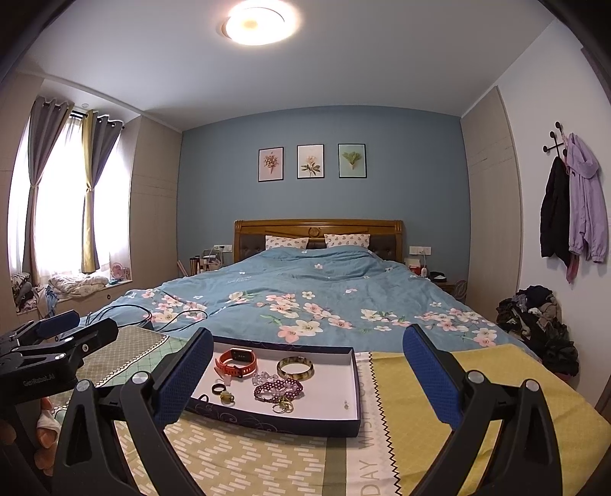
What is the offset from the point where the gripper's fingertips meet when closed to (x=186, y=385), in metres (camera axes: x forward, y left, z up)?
(-0.054, 0.049, -0.012)

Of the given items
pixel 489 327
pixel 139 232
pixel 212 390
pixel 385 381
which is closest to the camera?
pixel 212 390

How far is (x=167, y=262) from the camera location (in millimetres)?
2618

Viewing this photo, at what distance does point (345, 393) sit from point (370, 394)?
38 millimetres

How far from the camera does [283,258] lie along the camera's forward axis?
2.095 metres

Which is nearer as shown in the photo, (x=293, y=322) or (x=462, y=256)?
(x=293, y=322)

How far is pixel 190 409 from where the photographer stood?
0.240 meters

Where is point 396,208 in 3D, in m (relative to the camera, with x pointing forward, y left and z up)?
(2.297, -0.948, 0.588)

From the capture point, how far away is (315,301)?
1001 mm

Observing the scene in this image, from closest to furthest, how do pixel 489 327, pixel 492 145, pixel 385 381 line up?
pixel 385 381 → pixel 489 327 → pixel 492 145

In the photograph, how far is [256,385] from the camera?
0.322 metres

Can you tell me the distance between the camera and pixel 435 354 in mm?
78

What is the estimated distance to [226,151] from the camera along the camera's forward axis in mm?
2524

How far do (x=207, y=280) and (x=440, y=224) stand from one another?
2308 mm

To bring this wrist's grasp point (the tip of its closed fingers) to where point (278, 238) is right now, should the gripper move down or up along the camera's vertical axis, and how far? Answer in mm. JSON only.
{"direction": "up", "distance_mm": 294}

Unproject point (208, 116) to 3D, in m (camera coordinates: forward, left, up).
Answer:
(2.304, 1.218, 1.841)

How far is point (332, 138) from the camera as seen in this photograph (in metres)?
2.309

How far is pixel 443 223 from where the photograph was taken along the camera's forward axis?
87.55 inches

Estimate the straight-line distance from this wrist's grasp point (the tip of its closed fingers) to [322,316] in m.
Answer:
0.703

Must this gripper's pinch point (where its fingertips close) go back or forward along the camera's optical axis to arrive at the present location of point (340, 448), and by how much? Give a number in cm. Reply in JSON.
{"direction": "forward", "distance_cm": 7.1}

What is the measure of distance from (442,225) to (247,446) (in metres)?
2.625

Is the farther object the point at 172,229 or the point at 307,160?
the point at 172,229

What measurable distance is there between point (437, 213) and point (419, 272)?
68.3cm

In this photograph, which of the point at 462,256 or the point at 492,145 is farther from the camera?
the point at 462,256

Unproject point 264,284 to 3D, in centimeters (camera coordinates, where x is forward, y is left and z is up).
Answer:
(112.6, 20.7, -9.8)

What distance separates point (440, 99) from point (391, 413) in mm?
2787

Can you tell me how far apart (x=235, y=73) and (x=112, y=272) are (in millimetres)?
2398
